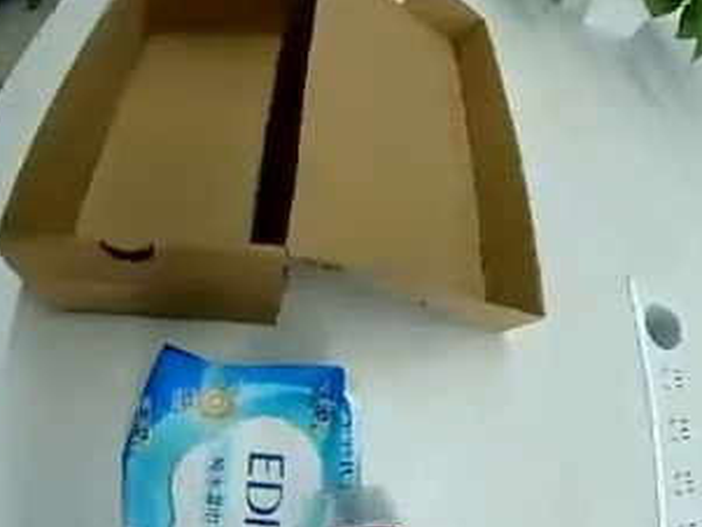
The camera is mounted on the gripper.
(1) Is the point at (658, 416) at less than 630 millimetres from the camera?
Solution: yep
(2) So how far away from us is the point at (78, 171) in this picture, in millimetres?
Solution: 298 millimetres.
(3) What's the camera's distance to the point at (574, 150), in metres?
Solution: Roughly 0.419 metres from the viewpoint.
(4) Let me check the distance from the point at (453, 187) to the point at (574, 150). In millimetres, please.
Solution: They're about 167 millimetres apart.
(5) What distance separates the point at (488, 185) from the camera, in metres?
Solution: The camera is 0.345 metres from the point at (488, 185).
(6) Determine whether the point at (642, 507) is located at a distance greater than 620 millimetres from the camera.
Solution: nope
